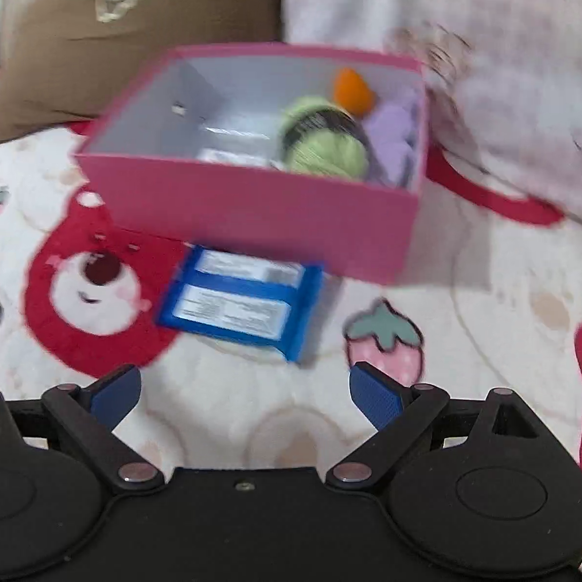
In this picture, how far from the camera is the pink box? 41.0 centimetres
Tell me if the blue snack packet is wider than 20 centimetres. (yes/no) No
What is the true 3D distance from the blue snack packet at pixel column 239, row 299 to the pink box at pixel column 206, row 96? 28.2 centimetres
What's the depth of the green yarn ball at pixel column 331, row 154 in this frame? 27.8 centimetres
